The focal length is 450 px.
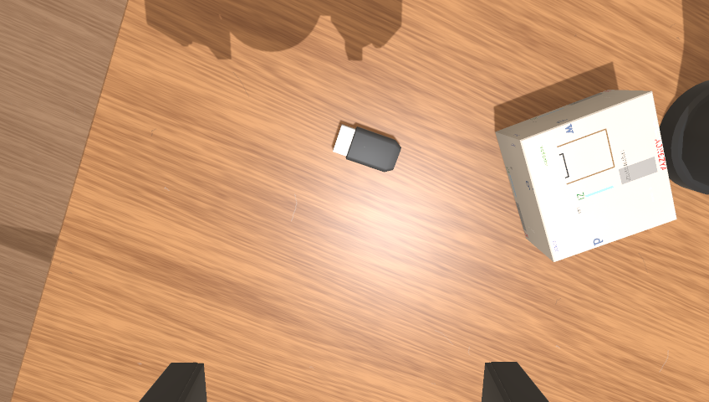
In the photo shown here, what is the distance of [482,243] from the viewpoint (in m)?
0.377

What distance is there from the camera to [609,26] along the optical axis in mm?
335

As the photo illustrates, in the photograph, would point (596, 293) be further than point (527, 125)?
Yes

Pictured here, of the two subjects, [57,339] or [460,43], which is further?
[57,339]

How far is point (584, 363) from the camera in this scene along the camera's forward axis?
0.410 metres

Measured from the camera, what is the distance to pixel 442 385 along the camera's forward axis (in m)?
0.413

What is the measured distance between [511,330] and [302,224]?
210mm

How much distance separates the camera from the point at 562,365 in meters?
0.410

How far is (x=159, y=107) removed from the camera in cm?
34.2

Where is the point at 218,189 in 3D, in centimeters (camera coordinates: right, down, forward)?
(-11.0, -0.9, 36.0)

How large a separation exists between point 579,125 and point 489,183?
85 millimetres

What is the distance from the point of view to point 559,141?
0.995 ft

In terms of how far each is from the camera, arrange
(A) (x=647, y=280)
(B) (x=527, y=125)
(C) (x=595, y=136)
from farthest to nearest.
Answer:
(A) (x=647, y=280)
(B) (x=527, y=125)
(C) (x=595, y=136)

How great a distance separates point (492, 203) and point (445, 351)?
0.465ft

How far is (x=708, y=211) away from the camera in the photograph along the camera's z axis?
1.230 feet

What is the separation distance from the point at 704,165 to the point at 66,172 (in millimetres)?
1200

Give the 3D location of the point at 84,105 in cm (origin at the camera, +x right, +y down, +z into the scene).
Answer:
(-62.1, -21.9, 102.7)
